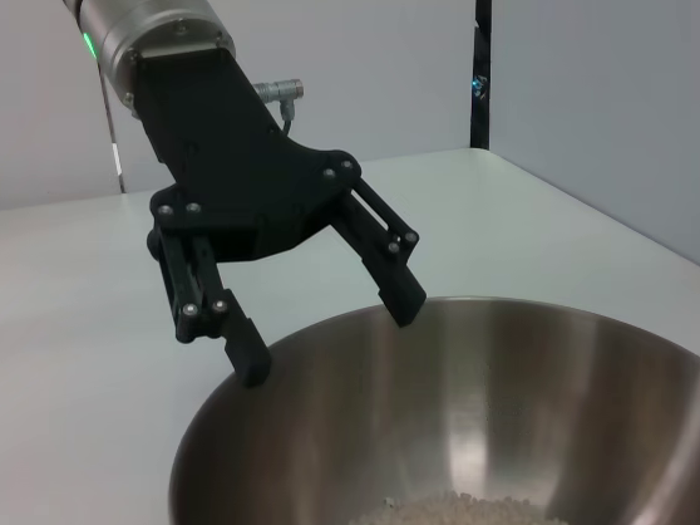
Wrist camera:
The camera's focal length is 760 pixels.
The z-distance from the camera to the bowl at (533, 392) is 36.0 centimetres.
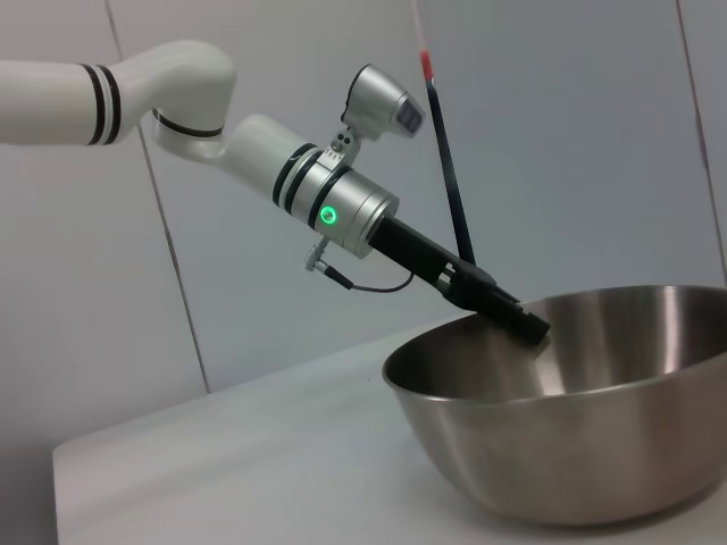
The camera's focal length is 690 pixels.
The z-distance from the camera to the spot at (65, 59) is 79.8 centimetres.
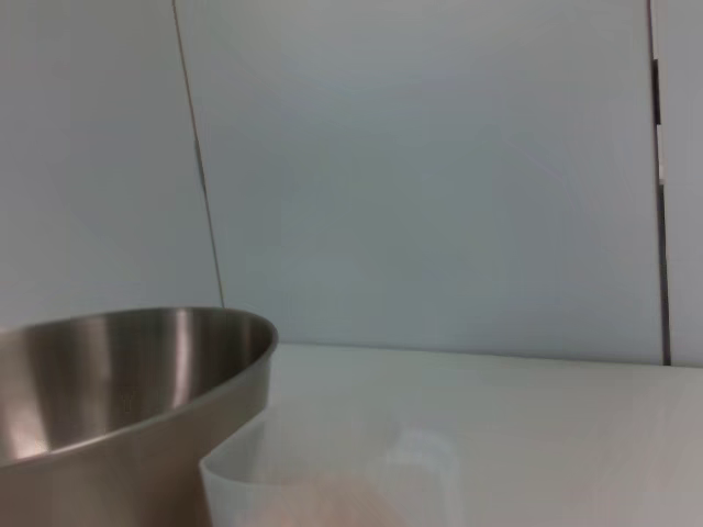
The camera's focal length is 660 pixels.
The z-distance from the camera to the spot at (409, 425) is 42.4 centimetres.
